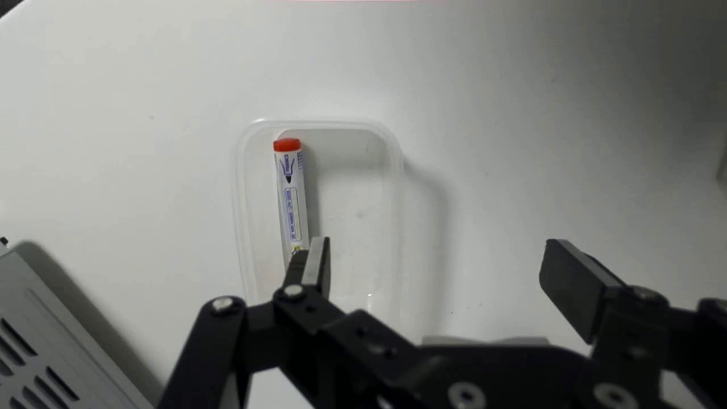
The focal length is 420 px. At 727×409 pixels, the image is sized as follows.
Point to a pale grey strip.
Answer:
(313, 263)

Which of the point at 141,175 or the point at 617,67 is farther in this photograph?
the point at 141,175

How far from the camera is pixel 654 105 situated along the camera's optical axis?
0.285m

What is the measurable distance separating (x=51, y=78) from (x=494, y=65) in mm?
317

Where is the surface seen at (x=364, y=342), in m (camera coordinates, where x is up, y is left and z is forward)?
(-0.030, 0.000, 0.091)

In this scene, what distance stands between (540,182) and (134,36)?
308mm

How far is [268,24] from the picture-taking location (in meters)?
0.281

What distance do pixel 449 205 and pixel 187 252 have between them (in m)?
0.220

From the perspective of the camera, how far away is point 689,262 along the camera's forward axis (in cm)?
32.6

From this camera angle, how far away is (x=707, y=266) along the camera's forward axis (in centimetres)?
32.6

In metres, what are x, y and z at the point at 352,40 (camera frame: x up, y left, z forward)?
(0.112, 0.008, 0.281)

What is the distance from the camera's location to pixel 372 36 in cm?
27.9

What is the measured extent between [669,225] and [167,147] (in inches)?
15.22

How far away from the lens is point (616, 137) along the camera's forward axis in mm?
294

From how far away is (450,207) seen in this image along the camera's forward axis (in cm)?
32.1

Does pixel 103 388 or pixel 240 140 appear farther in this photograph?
pixel 103 388

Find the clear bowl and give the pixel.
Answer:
(353, 211)

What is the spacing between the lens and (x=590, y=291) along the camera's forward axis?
0.134 m

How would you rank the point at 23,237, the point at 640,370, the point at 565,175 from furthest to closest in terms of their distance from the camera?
1. the point at 23,237
2. the point at 565,175
3. the point at 640,370
